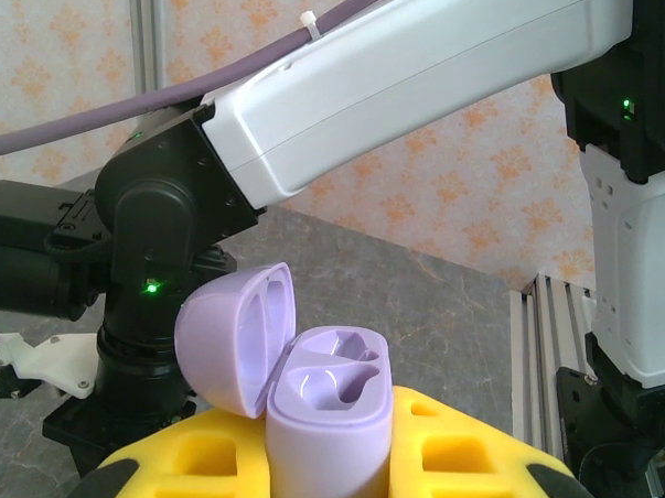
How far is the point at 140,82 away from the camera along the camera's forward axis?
749 millimetres

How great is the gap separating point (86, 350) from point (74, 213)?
0.112 metres

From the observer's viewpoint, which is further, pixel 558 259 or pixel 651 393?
pixel 558 259

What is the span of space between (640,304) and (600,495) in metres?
0.204

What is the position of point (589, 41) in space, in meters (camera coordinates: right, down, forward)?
(0.106, -0.086, 0.180)

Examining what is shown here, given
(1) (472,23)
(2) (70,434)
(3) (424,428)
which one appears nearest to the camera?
(3) (424,428)

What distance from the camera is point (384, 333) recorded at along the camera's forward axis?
1.703ft

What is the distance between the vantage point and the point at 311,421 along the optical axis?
0.062 meters

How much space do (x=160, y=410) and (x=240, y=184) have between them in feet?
0.523

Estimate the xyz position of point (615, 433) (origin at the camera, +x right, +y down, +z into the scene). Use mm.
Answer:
(250, 163, 382)

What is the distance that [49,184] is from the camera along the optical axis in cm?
65.9

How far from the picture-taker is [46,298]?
0.219m

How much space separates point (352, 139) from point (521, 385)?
42.7 cm

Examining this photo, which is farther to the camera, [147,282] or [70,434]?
[70,434]

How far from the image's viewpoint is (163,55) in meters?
0.741

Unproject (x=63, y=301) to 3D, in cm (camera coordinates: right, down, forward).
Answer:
(-14.0, 2.7, 22.1)

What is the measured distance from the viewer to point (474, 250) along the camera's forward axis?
716mm

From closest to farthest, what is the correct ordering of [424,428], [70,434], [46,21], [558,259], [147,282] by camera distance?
[424,428]
[147,282]
[70,434]
[46,21]
[558,259]

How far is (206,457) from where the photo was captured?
7.0 cm

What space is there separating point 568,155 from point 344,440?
653 millimetres

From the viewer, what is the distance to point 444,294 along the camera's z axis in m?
0.605

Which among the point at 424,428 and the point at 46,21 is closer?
the point at 424,428

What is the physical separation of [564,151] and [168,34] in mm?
650
